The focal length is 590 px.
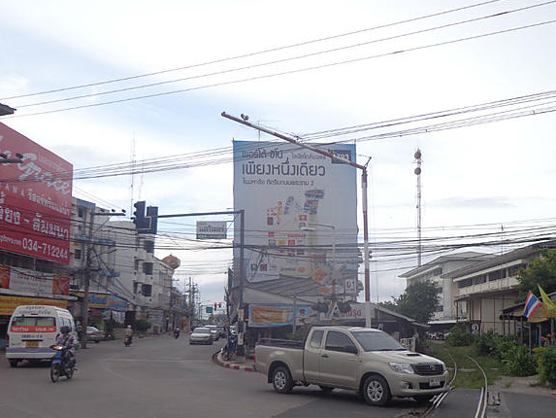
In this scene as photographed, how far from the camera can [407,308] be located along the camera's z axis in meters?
65.5

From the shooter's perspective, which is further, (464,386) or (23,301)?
(23,301)

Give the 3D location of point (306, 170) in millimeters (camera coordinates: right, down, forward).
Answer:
(2503, -3328, 52591)

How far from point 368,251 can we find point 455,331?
105ft

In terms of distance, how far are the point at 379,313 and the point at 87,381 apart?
21.7 metres

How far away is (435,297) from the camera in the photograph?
2594 inches

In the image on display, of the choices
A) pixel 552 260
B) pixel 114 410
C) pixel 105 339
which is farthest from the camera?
pixel 105 339

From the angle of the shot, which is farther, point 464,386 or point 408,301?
point 408,301

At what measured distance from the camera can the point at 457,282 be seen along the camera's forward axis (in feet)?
234

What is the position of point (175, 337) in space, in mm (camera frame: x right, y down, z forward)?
(-11955, 15006, 68731)

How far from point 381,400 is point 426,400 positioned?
1.45m

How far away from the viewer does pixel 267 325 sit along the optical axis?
121ft

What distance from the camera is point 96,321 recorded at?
59942 millimetres

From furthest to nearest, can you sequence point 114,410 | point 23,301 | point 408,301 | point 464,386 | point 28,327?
point 408,301 → point 23,301 → point 28,327 → point 464,386 → point 114,410

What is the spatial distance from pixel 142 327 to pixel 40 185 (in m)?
34.2

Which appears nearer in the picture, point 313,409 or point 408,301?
point 313,409

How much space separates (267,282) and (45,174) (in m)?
19.8

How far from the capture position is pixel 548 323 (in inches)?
1246

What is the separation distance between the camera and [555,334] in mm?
30429

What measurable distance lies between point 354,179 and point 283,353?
38968mm

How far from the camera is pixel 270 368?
15450 millimetres

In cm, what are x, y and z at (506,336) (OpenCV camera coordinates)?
(1477, 826, 3760)

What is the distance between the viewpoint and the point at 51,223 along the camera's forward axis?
1565 inches
